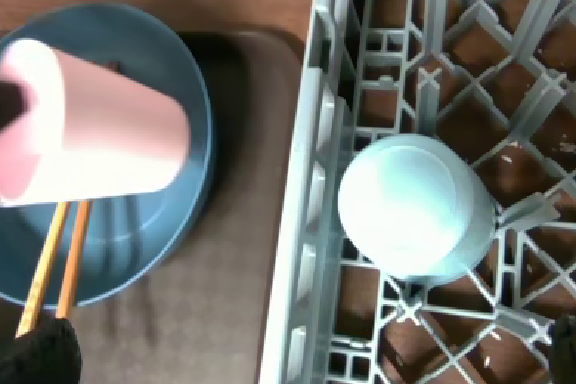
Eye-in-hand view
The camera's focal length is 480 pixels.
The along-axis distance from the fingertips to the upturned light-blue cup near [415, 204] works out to 10.4 cm.
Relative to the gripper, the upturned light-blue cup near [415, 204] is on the right.
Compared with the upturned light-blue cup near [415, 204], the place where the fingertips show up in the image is lower.
